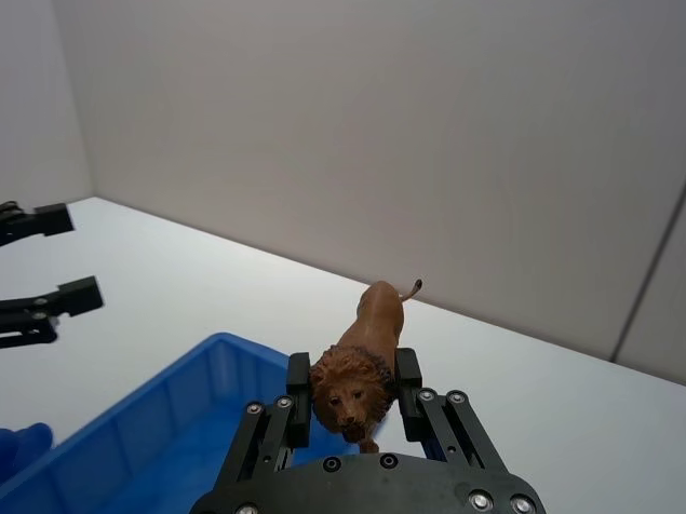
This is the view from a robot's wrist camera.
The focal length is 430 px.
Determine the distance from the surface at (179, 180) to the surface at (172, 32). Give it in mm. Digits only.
235

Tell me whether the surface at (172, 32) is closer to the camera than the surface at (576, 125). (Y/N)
N.

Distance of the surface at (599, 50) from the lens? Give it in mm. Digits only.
403

